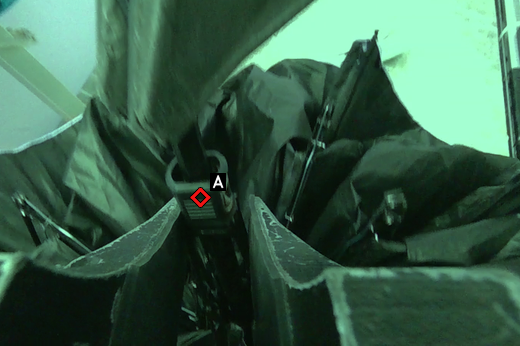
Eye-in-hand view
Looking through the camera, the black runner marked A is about 0.096 metres away.
